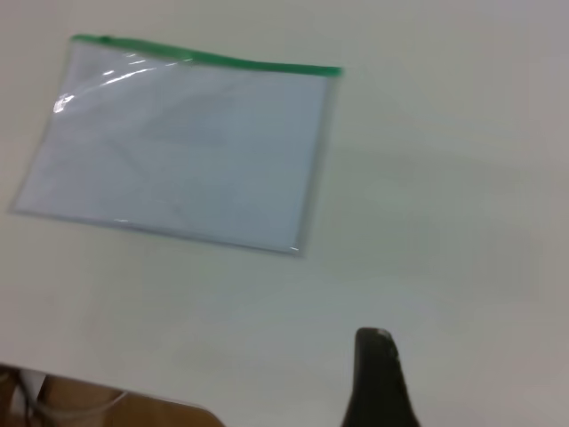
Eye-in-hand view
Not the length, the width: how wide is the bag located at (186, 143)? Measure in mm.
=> approx. 314 mm
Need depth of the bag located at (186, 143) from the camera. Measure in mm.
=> approx. 593 mm
